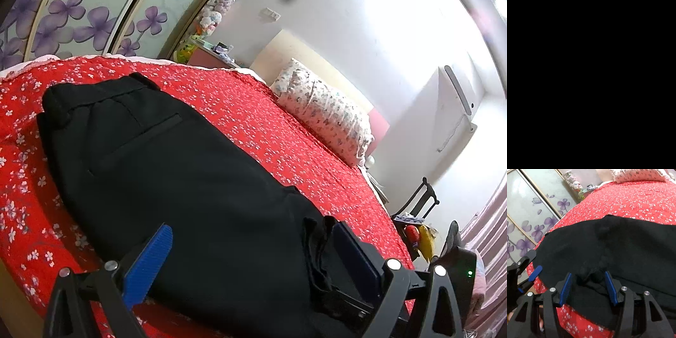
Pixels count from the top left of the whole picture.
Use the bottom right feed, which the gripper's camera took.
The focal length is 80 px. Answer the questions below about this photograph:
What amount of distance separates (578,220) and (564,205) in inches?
63.48

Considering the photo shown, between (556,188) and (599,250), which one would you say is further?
(556,188)

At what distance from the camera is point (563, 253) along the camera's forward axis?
0.208 m

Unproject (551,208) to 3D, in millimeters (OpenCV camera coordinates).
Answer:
(-837, -955, 1342)

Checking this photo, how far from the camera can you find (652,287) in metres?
0.082

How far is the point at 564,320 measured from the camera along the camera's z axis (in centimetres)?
11.7

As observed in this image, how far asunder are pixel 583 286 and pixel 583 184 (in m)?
2.158

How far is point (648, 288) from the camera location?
0.086 meters

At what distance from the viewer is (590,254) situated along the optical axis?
16.7 cm

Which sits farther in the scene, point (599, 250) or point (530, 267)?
point (530, 267)

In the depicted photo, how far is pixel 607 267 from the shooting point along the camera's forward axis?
133mm

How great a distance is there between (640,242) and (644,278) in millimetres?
66

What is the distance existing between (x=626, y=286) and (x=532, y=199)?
1.821 meters

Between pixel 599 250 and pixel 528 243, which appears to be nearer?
pixel 599 250

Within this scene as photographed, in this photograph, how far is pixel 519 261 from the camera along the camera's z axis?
0.094 metres

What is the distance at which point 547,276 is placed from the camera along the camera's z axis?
0.186 meters

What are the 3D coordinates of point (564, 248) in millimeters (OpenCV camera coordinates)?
(-74, -13, 214)
